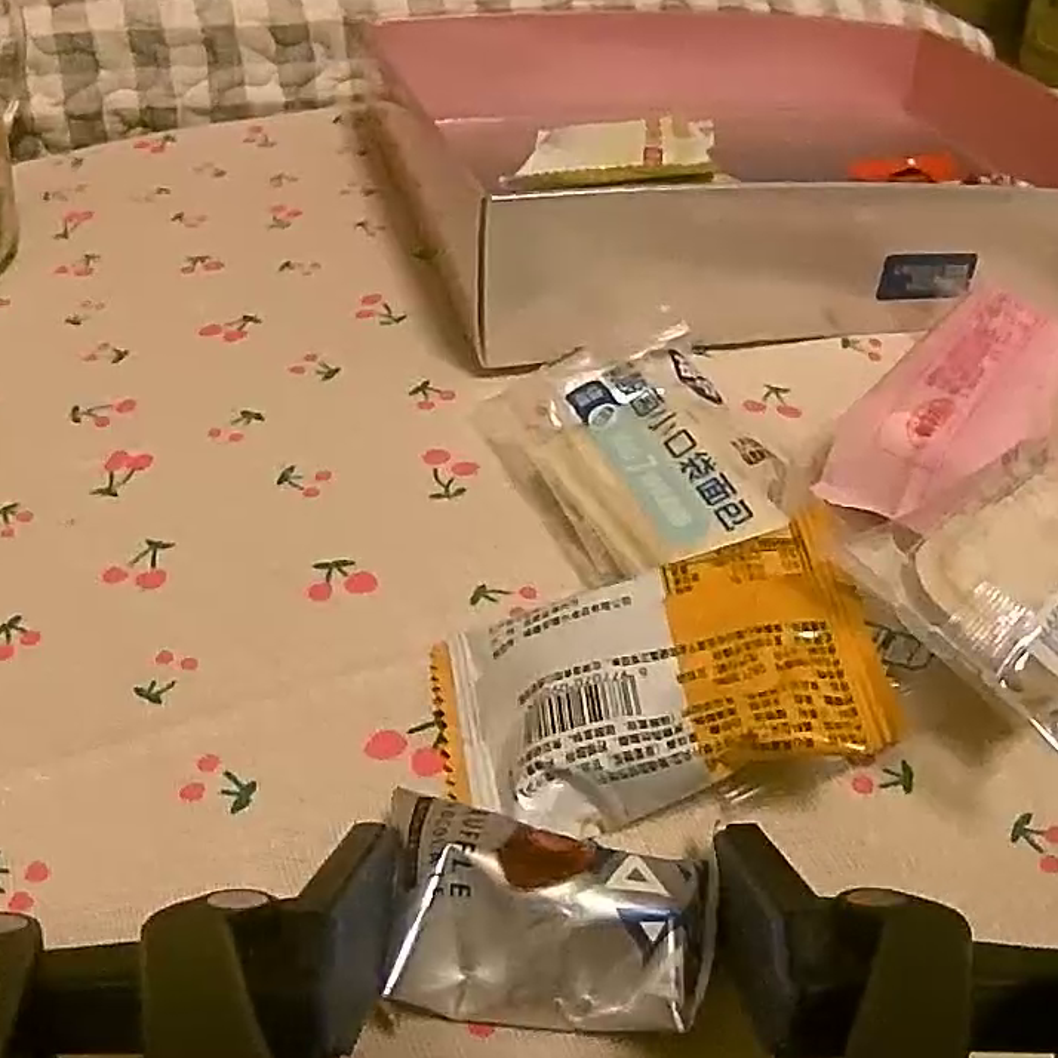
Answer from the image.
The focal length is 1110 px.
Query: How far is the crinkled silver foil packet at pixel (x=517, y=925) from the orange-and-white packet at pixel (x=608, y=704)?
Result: around 4 cm
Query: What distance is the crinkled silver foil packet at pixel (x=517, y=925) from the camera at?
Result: around 15 cm
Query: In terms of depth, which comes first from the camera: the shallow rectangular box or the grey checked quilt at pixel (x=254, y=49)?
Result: the shallow rectangular box
